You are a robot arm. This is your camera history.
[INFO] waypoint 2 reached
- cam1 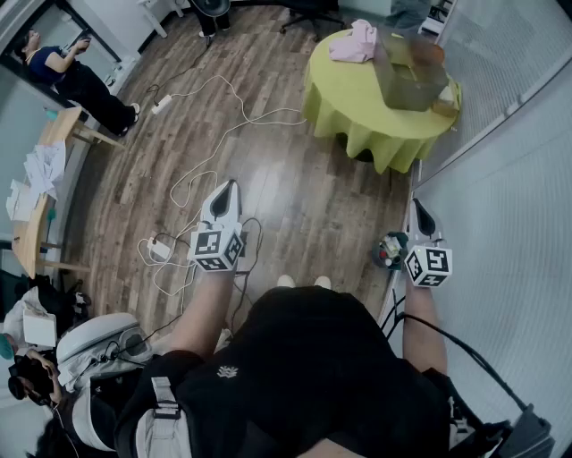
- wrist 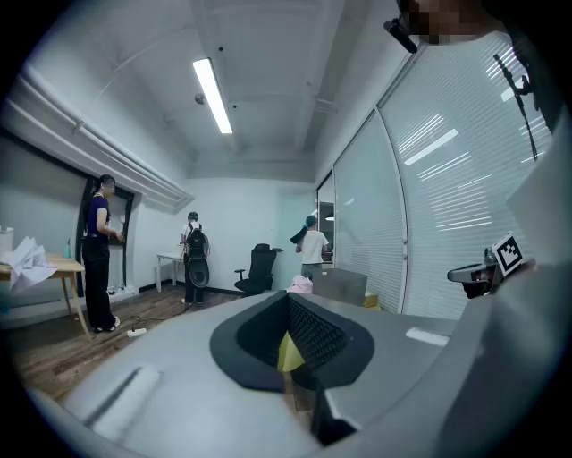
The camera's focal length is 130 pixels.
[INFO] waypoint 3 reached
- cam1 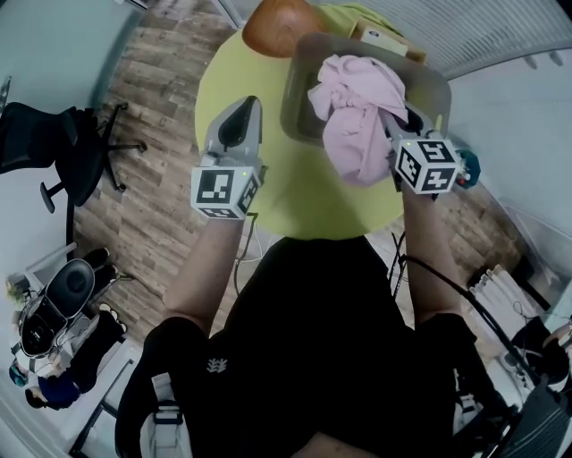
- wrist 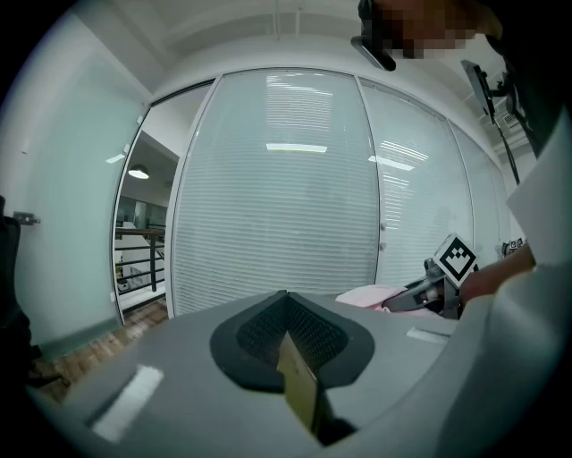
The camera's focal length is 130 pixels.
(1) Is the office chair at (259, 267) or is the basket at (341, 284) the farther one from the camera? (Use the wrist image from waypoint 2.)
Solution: office chair
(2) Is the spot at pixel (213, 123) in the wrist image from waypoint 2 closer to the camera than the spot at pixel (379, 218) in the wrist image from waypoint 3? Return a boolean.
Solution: False
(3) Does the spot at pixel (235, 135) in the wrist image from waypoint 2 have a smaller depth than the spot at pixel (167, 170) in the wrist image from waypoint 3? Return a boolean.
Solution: False
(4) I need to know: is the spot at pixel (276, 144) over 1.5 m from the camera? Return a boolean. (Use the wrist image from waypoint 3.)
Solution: False
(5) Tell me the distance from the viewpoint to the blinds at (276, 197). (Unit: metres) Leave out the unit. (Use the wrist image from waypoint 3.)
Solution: 0.65
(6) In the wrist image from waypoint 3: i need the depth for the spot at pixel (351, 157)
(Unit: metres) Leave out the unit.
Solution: 0.66
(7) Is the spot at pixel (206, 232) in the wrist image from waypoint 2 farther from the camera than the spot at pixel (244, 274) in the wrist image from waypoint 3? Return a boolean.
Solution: True
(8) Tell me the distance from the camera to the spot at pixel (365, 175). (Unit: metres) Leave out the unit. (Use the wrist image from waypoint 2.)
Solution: 1.20
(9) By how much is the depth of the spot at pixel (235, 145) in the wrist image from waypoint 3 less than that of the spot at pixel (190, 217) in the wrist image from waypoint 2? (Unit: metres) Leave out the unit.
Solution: 1.53
